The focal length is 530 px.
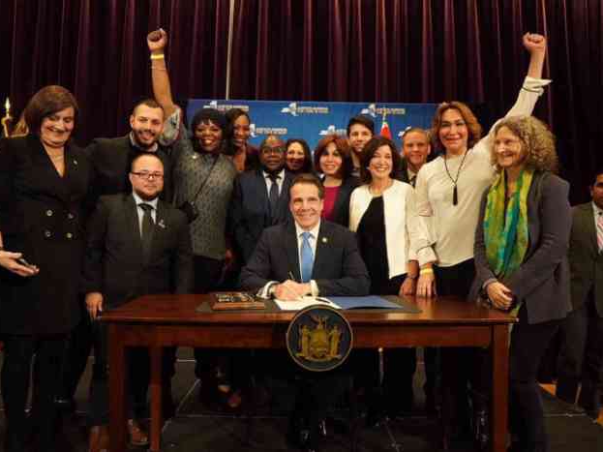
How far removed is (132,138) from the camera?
2913 mm

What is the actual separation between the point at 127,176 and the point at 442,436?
213 centimetres

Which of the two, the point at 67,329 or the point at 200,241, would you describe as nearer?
the point at 67,329

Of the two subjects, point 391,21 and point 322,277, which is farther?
point 391,21

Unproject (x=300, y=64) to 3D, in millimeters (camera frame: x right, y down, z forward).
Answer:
(-10, -1657, 5422)

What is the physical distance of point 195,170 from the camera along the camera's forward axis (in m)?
3.17

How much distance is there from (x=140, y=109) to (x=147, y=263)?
0.85m

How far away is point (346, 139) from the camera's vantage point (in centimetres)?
332

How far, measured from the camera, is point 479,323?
205 centimetres

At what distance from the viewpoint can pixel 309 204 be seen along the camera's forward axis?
8.74ft

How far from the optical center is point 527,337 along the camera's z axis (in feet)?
7.56

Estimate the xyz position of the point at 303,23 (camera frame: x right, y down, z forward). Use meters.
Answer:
(0.02, -2.08, 5.43)

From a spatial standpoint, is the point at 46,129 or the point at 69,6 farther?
the point at 69,6

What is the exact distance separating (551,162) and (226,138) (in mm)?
1851

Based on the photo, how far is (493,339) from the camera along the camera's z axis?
2063 millimetres

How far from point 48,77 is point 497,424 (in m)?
5.19

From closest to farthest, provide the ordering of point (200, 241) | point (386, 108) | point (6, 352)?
point (6, 352), point (200, 241), point (386, 108)

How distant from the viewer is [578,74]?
539 cm

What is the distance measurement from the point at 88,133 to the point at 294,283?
12.3 ft

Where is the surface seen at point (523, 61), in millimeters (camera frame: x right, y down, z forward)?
(2275, -1689, 5432)

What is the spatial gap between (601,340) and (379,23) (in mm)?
3569

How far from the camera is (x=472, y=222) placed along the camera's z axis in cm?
273

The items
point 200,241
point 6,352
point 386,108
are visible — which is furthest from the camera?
point 386,108
